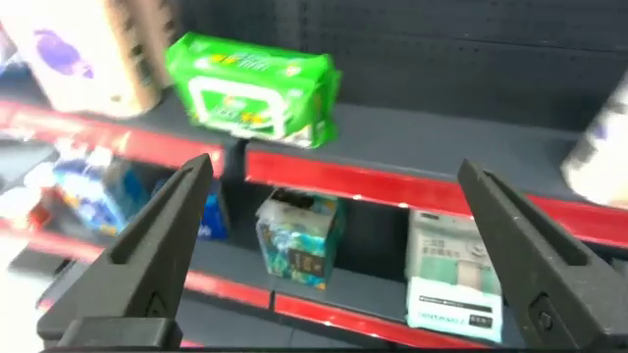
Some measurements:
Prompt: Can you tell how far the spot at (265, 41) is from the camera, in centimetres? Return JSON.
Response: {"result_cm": 63.8}

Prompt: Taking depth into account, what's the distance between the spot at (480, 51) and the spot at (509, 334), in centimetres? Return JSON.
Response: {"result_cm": 53.4}

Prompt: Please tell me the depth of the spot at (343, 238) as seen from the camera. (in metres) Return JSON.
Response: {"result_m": 0.798}

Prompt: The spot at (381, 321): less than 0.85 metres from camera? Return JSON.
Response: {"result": true}

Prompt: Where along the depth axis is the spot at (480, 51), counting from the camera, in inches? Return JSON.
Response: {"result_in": 21.6}

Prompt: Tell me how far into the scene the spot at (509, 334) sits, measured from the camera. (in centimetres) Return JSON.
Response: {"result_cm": 62.8}

